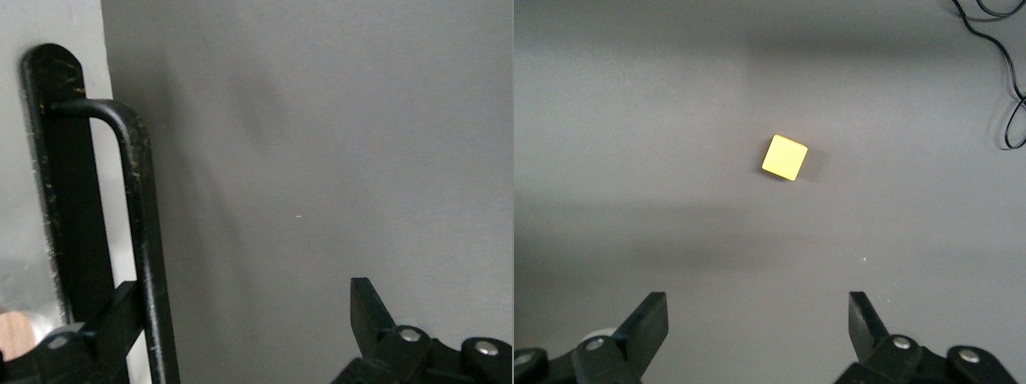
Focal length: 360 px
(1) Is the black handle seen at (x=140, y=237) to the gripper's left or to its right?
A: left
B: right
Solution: A
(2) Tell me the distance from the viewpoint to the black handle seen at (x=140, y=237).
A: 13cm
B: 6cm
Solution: A
